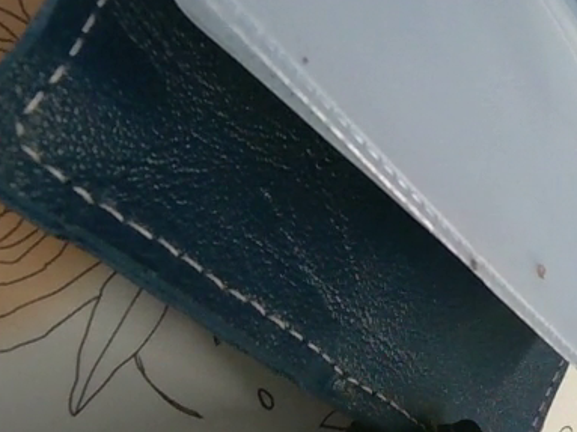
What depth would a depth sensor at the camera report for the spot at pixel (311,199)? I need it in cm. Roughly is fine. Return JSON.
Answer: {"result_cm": 8}
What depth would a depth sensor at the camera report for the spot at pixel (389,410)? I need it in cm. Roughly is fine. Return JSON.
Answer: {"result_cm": 9}
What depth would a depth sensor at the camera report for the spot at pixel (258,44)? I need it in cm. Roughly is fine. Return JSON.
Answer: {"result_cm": 7}
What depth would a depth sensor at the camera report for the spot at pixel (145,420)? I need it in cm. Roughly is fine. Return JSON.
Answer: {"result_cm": 8}
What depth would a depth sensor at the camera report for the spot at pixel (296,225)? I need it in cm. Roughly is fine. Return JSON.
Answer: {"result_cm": 8}
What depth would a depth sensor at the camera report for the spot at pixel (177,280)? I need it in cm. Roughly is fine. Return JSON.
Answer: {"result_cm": 7}
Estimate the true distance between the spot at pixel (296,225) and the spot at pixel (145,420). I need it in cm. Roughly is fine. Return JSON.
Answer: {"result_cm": 3}
